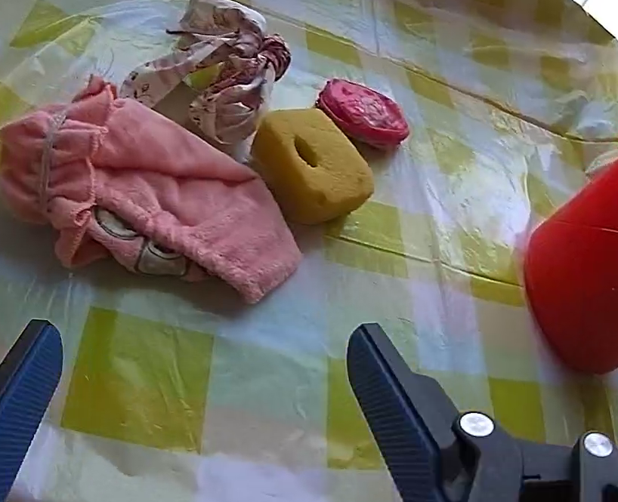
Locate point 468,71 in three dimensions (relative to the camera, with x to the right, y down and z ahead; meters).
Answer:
(0.198, -0.202, 0.499)

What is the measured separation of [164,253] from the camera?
0.645 ft

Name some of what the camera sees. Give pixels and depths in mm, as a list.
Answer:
- green-checked tablecloth (136,386): 173 mm
- pink cloth (151,189): 205 mm
- patterned drawstring pouch (240,109): 256 mm

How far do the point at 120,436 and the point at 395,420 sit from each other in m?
0.117

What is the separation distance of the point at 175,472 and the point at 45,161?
5.35 inches

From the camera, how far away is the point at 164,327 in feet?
0.632

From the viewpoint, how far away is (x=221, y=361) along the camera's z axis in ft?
0.645

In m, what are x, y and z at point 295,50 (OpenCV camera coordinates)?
(-0.007, -0.170, 0.373)

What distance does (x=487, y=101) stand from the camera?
48.8 cm

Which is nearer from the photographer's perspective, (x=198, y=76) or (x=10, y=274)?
(x=10, y=274)

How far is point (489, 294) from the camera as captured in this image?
0.996 ft

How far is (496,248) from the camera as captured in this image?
33.8 cm

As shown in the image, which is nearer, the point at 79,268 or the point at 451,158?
the point at 79,268

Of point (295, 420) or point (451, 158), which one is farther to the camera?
point (451, 158)

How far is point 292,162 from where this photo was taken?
24.1 cm

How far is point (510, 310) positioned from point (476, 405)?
0.087m

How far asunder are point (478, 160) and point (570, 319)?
175 mm

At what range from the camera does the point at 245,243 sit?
214 millimetres
